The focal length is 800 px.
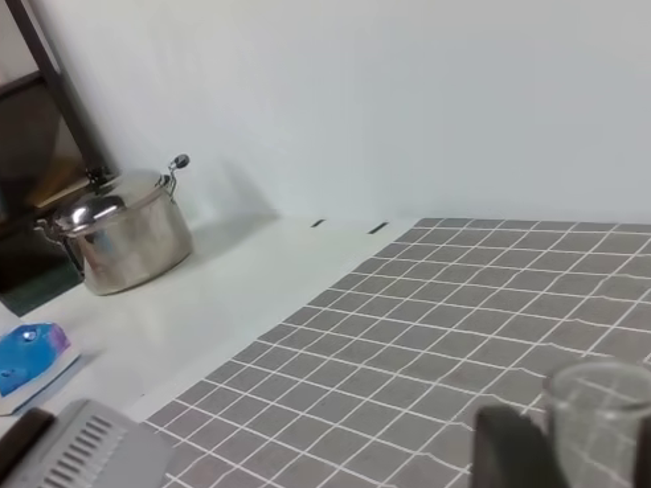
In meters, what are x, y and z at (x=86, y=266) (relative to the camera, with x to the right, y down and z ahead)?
(-0.389, 0.036, 1.295)

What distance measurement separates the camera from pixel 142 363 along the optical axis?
963 mm

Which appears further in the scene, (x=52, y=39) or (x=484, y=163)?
(x=52, y=39)

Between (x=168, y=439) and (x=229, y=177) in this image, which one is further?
(x=229, y=177)

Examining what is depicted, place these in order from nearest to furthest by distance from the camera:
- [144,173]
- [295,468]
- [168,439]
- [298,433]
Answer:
[295,468]
[298,433]
[168,439]
[144,173]

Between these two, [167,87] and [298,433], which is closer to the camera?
[298,433]

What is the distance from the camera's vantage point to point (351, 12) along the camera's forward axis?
99.8 centimetres

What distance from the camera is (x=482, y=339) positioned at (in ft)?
2.392

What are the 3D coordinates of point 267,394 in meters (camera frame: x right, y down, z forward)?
(-0.055, 0.145, 0.766)

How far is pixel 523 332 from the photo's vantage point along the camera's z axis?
0.718m

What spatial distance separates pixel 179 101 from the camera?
1.410 meters

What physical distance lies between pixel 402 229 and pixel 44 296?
952 millimetres

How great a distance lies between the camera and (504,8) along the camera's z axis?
835 mm

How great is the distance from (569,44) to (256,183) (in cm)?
66.3

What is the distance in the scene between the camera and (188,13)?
125.6 cm

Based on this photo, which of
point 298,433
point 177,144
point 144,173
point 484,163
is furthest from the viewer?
point 177,144

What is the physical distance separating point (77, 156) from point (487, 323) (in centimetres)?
128.4

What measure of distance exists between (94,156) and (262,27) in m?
0.761

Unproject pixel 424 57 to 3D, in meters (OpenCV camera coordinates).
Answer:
(0.112, -0.212, 0.946)

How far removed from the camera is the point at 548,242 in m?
0.872

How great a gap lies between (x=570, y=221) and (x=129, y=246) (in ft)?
2.246

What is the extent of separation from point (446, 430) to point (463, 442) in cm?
2.4

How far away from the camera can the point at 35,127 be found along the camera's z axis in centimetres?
188.7
